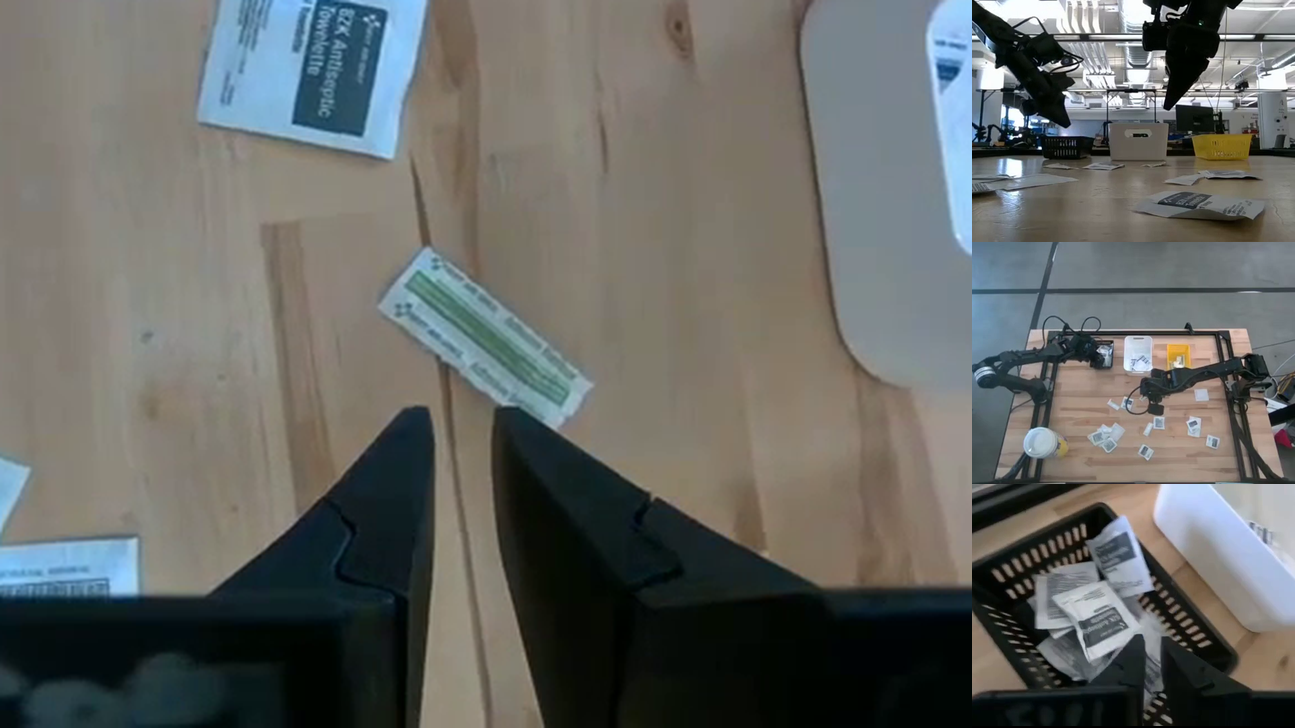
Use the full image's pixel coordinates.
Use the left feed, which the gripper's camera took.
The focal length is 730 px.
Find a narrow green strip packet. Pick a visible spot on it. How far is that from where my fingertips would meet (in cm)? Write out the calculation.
Where the fingertips would meet: at (479, 446), depth ≈ 10.9 cm
Narrow green strip packet: at (485, 337), depth ≈ 20.2 cm
Ahead = object depth − fingertip depth = 20.2 − 10.9 = 9.3 cm
Right of the fingertips ≈ 1.0 cm
Down from the fingertips ≈ -1.4 cm
Distance = √(ahead² + right² + down²) = √(9.3² + 1.0² + (-1.4)²) = 9.5 cm
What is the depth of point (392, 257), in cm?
20.2
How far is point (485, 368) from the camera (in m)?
0.202
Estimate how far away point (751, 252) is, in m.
0.211
